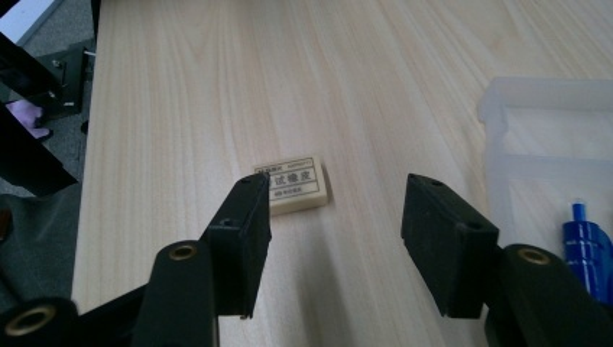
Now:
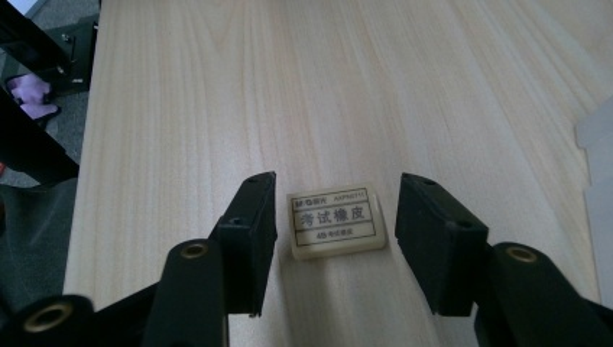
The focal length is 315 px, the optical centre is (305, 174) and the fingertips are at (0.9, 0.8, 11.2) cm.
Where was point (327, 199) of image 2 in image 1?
[282, 167]
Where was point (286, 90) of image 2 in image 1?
[253, 90]
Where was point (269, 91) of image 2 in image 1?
[239, 91]
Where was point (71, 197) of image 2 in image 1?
[74, 198]
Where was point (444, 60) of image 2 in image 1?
[379, 60]
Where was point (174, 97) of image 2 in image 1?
[161, 100]
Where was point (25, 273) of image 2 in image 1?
[33, 265]
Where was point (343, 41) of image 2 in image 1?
[298, 49]
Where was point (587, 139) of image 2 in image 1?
[484, 114]
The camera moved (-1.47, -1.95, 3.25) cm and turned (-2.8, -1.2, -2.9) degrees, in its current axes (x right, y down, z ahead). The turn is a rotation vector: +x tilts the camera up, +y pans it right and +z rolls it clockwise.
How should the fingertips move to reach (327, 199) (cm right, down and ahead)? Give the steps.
Same point in image 1: (282, 167)
Lens distortion: small
Corrected for the turn = (282, 167) rotated by (2.8, 1.2, 2.9) degrees = (289, 151)
Disparity in y = 151 - 199 = -48 px
Pixels from centre = 151 - 174 = -23 px
Depth = (focal length · move down - pixels from centre · move ahead) / disparity = (315 · (-1.95) - (-23) · 3.25) / (-48) = (-614.25 - (-74.75)) / (-48) = -539.5 / (-48) = 11.2 cm
Right of the camera = (x - centre x) · depth / focal length = (327 - 305) · 11.2 / 315 = 0.8 cm
Down from the camera = (y - centre y) · depth / focal length = (199 - 174) · 11.2 / 315 = 0.9 cm
Offset = (right, down, depth) - fingertips = (0.8, 0.9, 11.2) - (0.9, 0.8, 11.2) = (-0.1, 0.1, 0.0) cm
Would the fingertips close on that exact spot? yes
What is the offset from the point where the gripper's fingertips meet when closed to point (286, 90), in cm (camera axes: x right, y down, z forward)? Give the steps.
Same point in image 1: (253, 90)
Lens distortion: small
Corrected for the turn = (253, 90) rotated by (2.8, 1.2, 2.9) degrees = (264, 71)
Disparity in x = 264 - 286 = -22 px
Pixels from centre = 264 - 305 = -41 px
Depth = (focal length · move right - pixels from centre · move ahead) / disparity = (315 · (-1.47) - (-41) · 3.25) / (-22) = (-463.05 - (-133.25)) / (-22) = -329.8 / (-22) = 15.0 cm
Right of the camera = (x - centre x) · depth / focal length = (286 - 305) · 15.0 / 315 = -0.9 cm
Down from the camera = (y - centre y) · depth / focal length = (90 - 174) · 15.0 / 315 = -4.0 cm
Offset = (right, down, depth) - fingertips = (-0.9, -4.0, 15.0) - (0.9, 0.8, 11.2) = (-1.8, -4.8, 3.8) cm
Would the fingertips close on that exact spot? no
